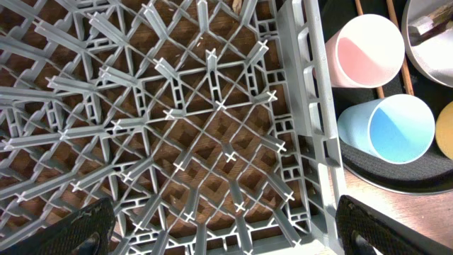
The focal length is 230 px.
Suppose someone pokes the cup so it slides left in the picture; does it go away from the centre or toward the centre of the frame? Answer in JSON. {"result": "toward the centre"}
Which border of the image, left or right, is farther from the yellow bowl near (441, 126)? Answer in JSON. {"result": "left"}
